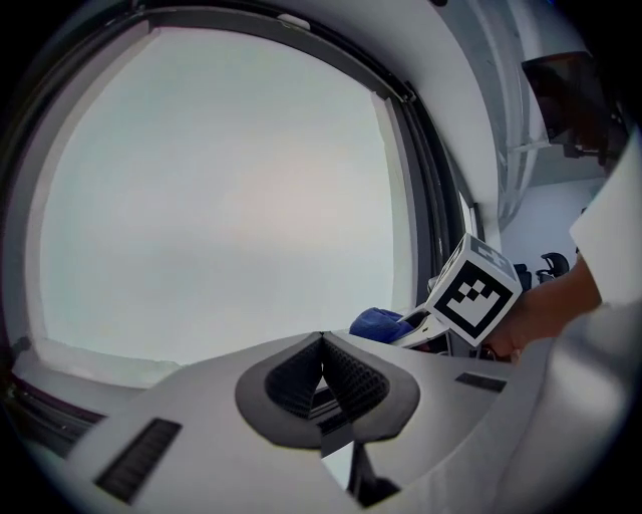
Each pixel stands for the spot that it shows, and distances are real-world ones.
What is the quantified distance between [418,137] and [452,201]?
0.675 feet

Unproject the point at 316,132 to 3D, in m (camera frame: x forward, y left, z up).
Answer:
(0.267, 0.012, 0.266)

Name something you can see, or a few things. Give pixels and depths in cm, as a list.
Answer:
- blue cloth (380, 323): 20.3 cm

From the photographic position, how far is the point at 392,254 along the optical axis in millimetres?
336

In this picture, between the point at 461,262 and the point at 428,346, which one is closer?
the point at 461,262

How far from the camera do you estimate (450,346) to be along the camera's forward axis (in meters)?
0.119

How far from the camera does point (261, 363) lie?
0.060m

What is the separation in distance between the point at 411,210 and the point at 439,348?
0.338 meters

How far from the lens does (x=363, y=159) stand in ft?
1.009

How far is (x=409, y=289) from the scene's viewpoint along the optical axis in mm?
352

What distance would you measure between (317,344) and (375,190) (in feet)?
1.095

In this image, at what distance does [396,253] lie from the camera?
13.09 inches

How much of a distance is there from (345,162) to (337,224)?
141 mm

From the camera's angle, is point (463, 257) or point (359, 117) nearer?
point (463, 257)

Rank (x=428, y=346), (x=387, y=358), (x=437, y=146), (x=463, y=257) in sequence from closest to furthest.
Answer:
(x=387, y=358) < (x=463, y=257) < (x=428, y=346) < (x=437, y=146)

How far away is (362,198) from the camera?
0.303 m

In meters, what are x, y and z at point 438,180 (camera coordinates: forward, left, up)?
(0.299, -0.291, 0.194)

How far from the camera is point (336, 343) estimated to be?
0.282 ft
